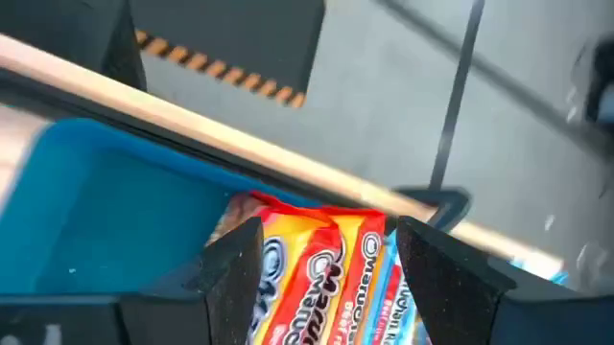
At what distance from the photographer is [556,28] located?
5.917 ft

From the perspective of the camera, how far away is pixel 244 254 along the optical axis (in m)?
0.079

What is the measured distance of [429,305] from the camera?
0.277ft

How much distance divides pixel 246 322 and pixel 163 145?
17.2cm

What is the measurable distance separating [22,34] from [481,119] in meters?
1.681

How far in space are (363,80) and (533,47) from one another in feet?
3.905

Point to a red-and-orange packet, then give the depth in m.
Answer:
(321, 273), 0.173 m

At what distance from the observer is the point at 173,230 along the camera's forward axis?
23.2cm

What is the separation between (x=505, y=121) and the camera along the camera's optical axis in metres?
1.579

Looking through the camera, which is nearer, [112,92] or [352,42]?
[112,92]

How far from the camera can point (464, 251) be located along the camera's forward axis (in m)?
0.077

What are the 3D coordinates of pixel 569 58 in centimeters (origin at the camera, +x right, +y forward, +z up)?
(158.2, 183.9, 69.2)

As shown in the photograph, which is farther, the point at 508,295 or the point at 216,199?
the point at 216,199

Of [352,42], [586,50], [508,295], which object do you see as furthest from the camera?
[586,50]

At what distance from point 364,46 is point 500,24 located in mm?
899

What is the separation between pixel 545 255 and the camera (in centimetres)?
39.0

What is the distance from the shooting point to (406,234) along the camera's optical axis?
0.098 meters

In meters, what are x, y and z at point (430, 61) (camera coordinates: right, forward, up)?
(0.564, 1.390, 0.507)
